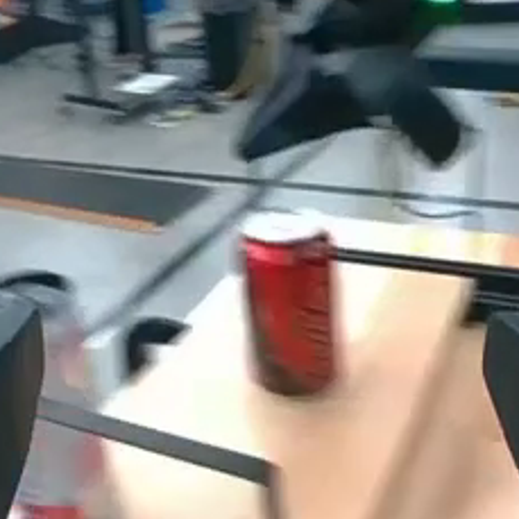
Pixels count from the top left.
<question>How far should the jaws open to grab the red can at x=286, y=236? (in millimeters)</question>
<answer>Somewhere near 57 millimeters.</answer>
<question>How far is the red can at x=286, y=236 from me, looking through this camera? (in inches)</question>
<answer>The depth is 18 inches.</answer>
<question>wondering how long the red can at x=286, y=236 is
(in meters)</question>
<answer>0.13 meters or so.</answer>
